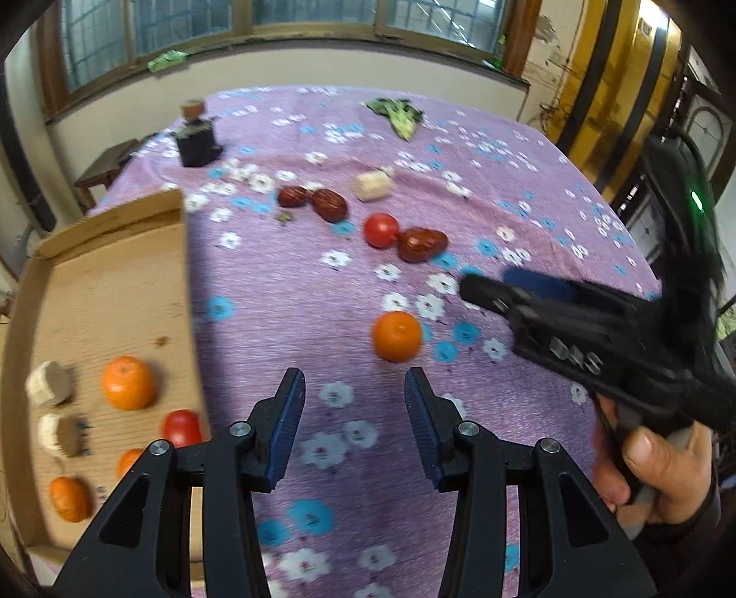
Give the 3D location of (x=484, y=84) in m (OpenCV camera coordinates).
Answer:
(0.628, -1.046, 0.961)

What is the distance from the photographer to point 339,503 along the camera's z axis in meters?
0.13

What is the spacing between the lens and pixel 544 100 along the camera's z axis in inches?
37.46

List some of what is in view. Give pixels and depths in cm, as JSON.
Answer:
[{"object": "loose orange", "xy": [397, 336], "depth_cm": 17.3}, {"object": "tomato", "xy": [182, 428], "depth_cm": 12.1}, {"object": "cardboard tray", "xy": [115, 295], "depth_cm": 18.1}, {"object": "big red date", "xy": [422, 244], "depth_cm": 22.3}]

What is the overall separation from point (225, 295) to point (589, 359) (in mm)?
224

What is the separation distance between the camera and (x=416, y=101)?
52.3 centimetres

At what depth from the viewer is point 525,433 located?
0.16 meters

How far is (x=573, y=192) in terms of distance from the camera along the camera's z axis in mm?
390

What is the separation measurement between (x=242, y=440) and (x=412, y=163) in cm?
36.4

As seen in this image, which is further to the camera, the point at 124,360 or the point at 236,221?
the point at 236,221

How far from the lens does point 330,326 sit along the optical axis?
19.7 centimetres

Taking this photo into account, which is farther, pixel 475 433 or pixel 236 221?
pixel 236 221

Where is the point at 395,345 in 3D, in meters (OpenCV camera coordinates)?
(0.025, 0.027, 0.173)

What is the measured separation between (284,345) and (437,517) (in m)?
0.15

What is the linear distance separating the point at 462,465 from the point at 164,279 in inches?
9.49

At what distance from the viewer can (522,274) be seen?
175 millimetres

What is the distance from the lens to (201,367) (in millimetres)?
169

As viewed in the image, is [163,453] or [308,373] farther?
[308,373]
